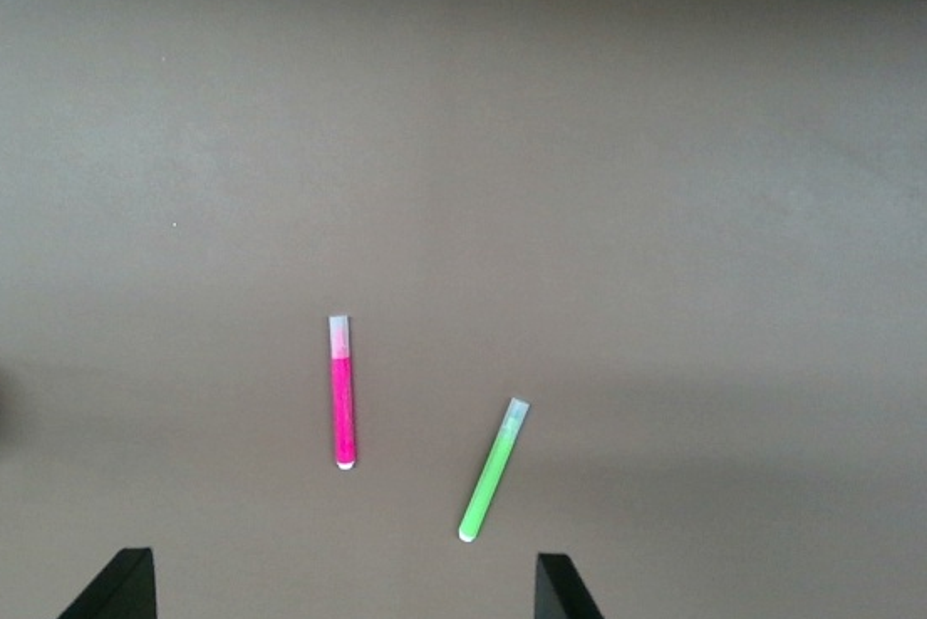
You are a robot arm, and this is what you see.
Q: In terms of the image's left and right, which way does the green pen @ (515, 415) go to reach the magenta-pink pen @ (341, 322)?
A: left
Q: Compared to the green pen @ (515, 415), which way vertically is the magenta-pink pen @ (341, 322) in the image, down or up?
A: up
